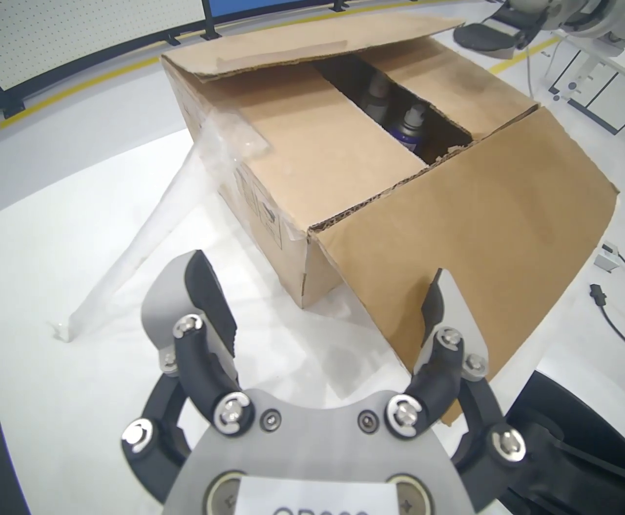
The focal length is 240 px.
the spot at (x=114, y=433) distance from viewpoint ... 20.0 cm
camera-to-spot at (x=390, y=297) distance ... 12.8 cm
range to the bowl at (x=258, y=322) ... not in frame
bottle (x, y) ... (x=409, y=128)
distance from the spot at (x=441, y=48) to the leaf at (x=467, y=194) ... can't see any leaf
